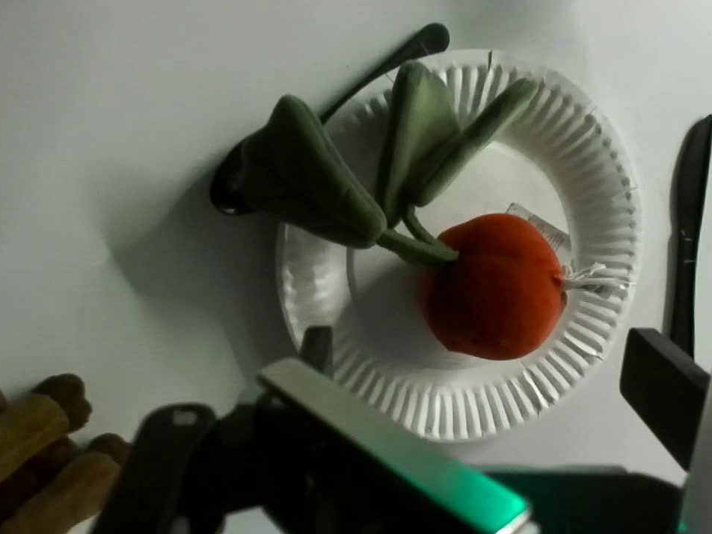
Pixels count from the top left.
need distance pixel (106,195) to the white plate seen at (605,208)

0.279m or so.

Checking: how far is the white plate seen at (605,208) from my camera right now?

The white plate seen at (605,208) sits about 0.321m away.

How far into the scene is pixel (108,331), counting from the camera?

Roughly 0.296m.

